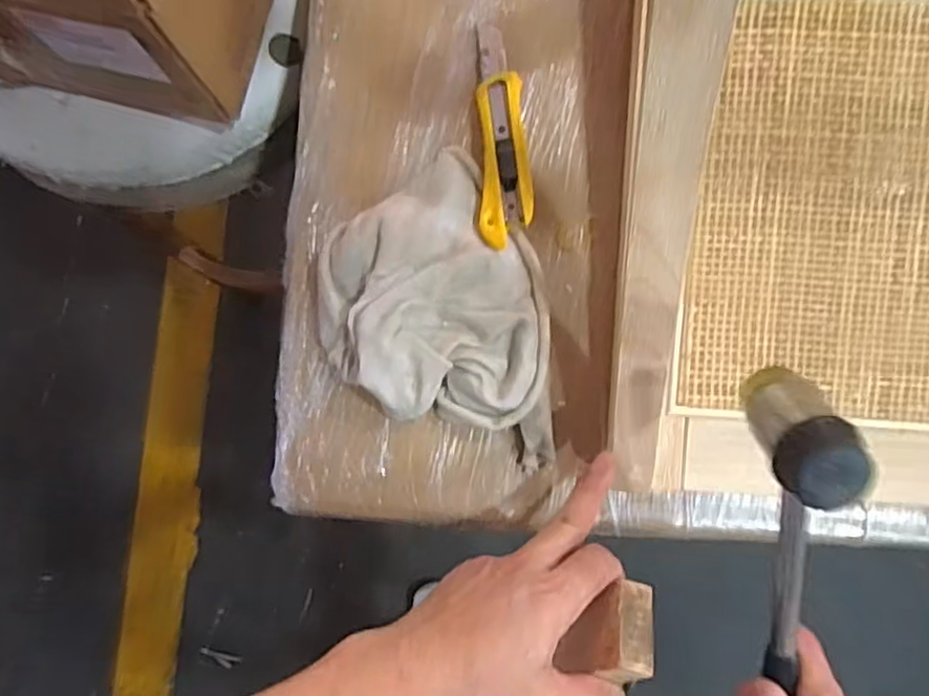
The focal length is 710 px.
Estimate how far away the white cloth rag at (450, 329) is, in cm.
49.3
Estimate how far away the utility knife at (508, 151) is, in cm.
51.2
